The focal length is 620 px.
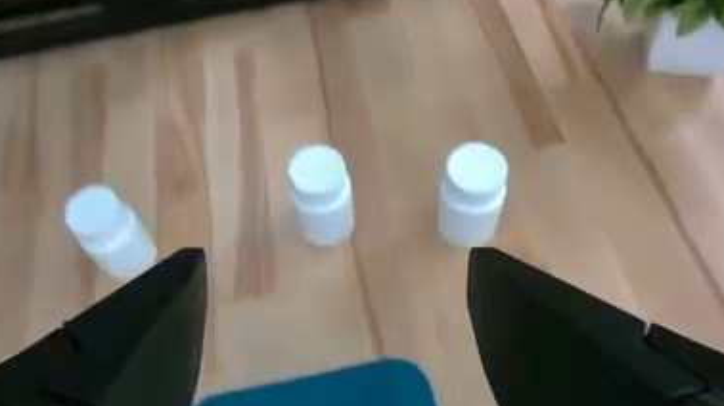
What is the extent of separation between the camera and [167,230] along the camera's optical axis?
43.9 centimetres

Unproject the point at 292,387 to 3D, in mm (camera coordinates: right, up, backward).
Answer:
(-36, -93, -317)

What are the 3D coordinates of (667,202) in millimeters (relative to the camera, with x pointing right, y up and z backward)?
(200, 1, -436)

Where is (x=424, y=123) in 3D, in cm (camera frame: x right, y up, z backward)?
(4.5, 6.0, -47.8)

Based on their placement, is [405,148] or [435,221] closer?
[435,221]

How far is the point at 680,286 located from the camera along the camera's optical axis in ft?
1.333

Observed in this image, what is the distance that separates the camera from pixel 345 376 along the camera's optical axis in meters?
0.317

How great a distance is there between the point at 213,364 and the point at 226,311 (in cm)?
3.5

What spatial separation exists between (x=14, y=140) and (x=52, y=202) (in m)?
0.080

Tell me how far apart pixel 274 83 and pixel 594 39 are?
258mm

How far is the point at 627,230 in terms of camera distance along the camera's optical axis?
1.399 ft

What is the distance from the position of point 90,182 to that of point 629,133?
400mm

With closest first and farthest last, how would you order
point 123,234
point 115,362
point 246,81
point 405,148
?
point 115,362
point 123,234
point 405,148
point 246,81

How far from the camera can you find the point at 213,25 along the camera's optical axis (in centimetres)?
54.4

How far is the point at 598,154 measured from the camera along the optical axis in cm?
45.8

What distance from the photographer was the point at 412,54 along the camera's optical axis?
1.691ft

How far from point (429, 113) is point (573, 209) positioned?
0.408ft

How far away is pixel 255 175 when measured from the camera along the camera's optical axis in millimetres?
461

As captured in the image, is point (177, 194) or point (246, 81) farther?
point (246, 81)

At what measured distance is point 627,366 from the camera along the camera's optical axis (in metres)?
0.068

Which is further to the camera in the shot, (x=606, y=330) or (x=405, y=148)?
(x=405, y=148)

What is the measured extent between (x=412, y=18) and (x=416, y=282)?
24.3 centimetres

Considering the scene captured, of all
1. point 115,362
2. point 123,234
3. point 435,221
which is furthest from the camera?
point 435,221
